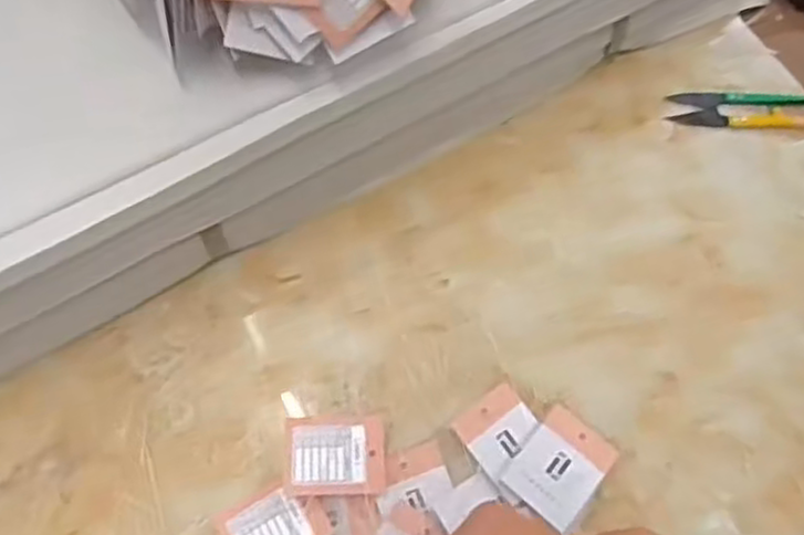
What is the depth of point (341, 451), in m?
0.40
